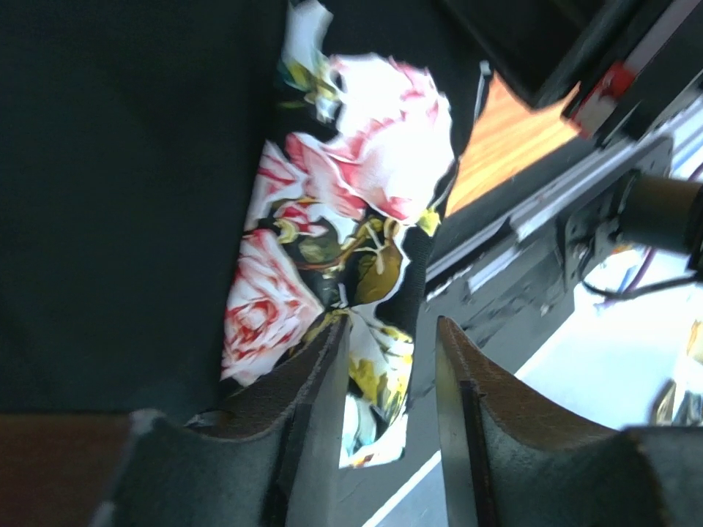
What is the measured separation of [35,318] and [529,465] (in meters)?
0.160

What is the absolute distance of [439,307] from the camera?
282 millimetres

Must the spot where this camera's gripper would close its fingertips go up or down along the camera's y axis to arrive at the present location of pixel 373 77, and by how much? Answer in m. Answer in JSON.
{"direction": "up", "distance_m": 0.080}

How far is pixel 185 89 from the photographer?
162 mm

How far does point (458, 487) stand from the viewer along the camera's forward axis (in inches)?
3.12

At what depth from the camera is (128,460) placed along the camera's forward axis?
0.108ft

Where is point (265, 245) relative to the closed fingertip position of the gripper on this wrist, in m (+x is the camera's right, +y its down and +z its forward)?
(-0.043, -0.027, 0.024)

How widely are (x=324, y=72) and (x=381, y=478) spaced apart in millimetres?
236

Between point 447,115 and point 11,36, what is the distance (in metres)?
0.125

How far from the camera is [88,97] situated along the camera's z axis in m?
0.146

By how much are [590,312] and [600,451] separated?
0.446 m

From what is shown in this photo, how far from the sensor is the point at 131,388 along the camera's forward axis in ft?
0.586

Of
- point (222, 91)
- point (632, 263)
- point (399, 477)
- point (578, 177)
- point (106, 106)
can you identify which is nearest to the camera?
point (106, 106)

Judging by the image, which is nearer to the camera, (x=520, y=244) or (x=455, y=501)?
(x=455, y=501)

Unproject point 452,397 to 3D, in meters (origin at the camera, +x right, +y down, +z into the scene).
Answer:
(0.020, 0.026, 0.092)

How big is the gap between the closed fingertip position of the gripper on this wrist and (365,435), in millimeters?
37

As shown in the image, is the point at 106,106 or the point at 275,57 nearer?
the point at 106,106

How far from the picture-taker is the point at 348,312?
0.537 feet

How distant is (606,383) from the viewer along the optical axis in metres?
0.514

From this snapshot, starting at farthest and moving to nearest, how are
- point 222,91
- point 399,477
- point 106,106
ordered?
point 399,477 → point 222,91 → point 106,106

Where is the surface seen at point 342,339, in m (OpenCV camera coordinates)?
(-0.002, 0.019, 0.121)

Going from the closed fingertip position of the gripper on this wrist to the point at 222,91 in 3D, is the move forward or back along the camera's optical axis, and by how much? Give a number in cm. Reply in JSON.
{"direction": "forward", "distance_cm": 2.1}

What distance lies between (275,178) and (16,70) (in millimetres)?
74

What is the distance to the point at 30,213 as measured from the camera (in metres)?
0.145

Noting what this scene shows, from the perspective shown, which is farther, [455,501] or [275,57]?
[275,57]

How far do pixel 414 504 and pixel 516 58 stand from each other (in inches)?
11.51

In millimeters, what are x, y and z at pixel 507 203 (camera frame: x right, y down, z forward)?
(113, -43, 333)
